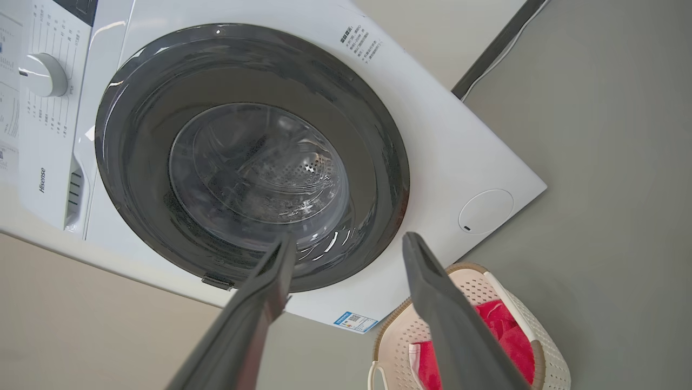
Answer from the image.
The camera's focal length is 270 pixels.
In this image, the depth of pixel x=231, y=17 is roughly 342 mm.
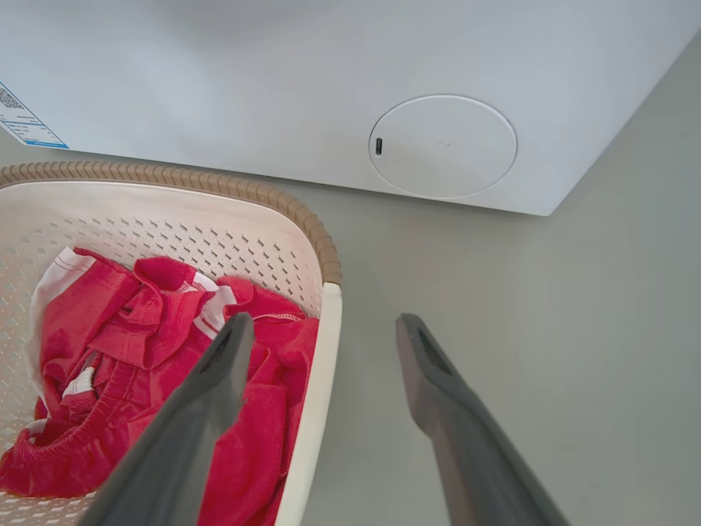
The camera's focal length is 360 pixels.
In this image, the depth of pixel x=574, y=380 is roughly 287 mm.
